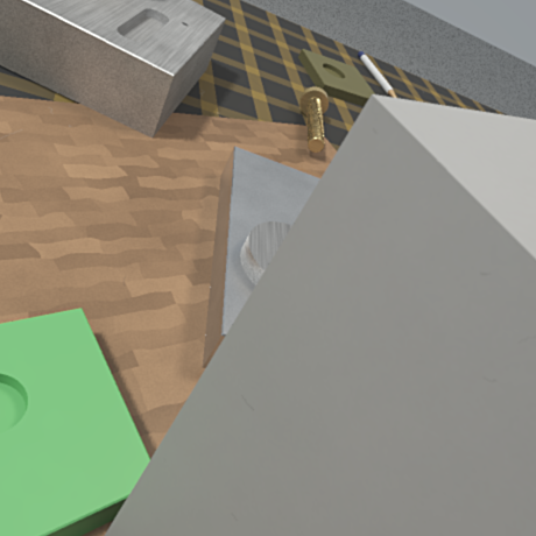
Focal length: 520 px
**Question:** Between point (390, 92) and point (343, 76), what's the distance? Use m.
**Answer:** about 0.07 m

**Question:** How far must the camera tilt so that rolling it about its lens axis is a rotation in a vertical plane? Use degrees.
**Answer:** about 39°

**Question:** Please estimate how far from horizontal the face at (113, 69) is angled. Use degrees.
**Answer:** about 90°

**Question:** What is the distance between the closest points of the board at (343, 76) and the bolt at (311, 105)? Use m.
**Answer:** about 0.05 m

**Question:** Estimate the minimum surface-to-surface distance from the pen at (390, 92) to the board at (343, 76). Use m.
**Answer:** about 0.04 m

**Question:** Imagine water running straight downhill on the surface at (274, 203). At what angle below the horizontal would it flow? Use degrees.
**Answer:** about 0°

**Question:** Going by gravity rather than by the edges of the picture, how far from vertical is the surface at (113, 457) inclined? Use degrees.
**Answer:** about 90°

